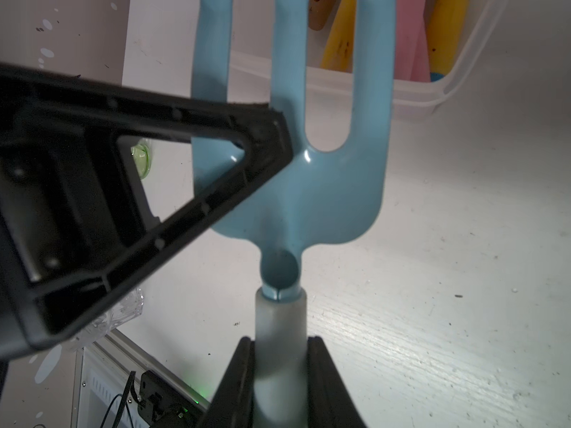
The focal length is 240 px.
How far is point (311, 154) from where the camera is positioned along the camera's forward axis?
0.081 metres

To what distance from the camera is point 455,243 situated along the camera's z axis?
0.206 meters

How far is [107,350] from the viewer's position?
422mm

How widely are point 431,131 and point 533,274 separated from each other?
126 mm

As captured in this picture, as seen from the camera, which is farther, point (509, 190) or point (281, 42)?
point (509, 190)

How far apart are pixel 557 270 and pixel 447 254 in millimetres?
66

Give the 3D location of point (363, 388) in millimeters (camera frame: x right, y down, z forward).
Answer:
(75, 158, 238)

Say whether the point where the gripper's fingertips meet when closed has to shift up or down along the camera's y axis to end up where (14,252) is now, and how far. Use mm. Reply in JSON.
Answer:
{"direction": "up", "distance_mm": 41}

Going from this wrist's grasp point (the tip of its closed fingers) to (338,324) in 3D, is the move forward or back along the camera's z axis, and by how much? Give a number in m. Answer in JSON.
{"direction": "forward", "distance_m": 0.152}

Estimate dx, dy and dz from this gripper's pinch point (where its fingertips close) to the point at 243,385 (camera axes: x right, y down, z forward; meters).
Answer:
(-0.009, -0.003, -0.025)

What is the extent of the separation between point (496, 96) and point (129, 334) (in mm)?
551

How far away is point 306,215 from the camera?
3.27 inches

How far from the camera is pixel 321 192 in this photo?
0.082 m

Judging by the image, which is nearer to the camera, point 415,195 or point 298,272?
point 298,272

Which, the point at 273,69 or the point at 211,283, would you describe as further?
the point at 211,283

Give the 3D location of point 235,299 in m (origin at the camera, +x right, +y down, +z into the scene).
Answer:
(-0.064, 0.100, 0.300)

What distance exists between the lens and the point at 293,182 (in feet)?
0.272

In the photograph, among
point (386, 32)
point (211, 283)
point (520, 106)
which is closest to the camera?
point (386, 32)

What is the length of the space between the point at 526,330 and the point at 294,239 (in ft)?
0.719

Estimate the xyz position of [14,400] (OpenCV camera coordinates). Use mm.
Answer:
(-477, 305, 404)

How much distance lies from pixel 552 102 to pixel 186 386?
1.579ft

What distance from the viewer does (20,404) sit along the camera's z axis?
1.352 ft

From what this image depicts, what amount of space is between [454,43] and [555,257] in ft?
0.537

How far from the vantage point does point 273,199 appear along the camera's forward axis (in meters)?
0.084

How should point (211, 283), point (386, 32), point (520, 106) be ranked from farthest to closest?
1. point (211, 283)
2. point (520, 106)
3. point (386, 32)

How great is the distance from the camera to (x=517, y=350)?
191mm

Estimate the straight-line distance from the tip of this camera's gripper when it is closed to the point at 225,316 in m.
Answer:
0.236
